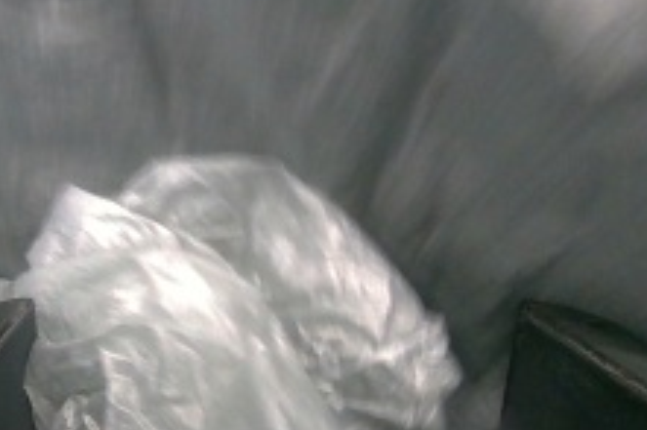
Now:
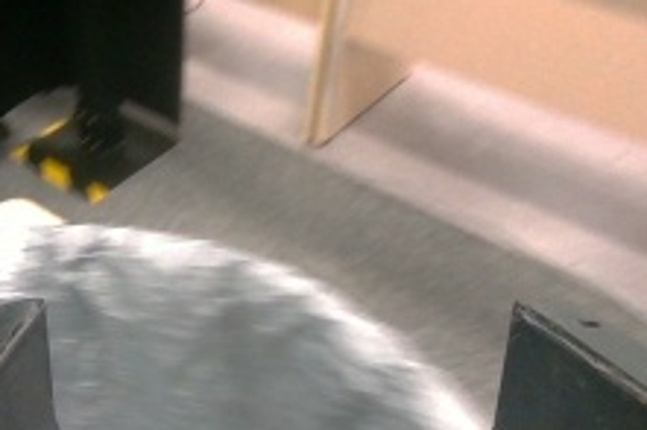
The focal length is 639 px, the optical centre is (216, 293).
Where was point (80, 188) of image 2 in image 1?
out of view
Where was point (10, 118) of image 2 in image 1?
out of view
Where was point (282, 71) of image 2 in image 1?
out of view
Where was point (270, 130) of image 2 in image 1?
out of view
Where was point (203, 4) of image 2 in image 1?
out of view
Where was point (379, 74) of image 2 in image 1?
out of view
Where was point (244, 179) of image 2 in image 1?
out of view
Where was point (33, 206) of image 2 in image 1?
out of view
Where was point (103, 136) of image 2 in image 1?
out of view
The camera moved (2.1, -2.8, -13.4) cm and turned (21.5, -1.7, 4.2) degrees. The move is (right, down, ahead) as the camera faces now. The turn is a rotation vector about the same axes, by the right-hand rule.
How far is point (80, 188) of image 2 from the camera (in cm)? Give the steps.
Match in image 1: out of view, so can't triangulate
Estimated depth ~ 160.5 cm
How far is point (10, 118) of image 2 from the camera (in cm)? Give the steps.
Match in image 1: out of view, so can't triangulate
Estimated depth ~ 176.4 cm
